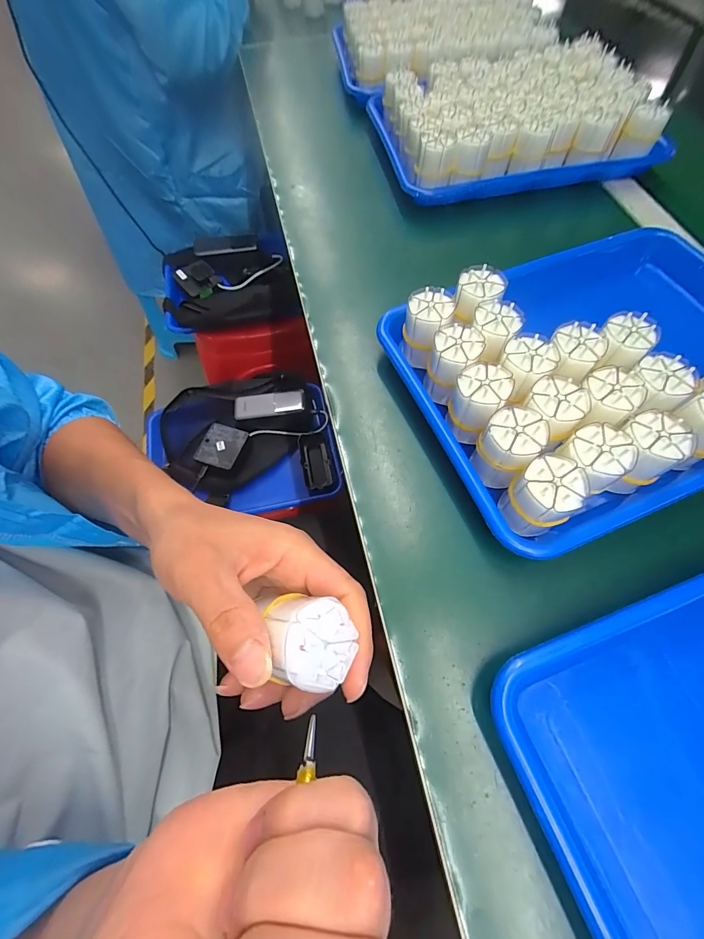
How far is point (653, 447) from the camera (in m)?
0.247
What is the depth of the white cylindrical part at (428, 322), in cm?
32.2
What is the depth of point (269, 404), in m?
0.679
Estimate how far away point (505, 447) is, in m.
0.251
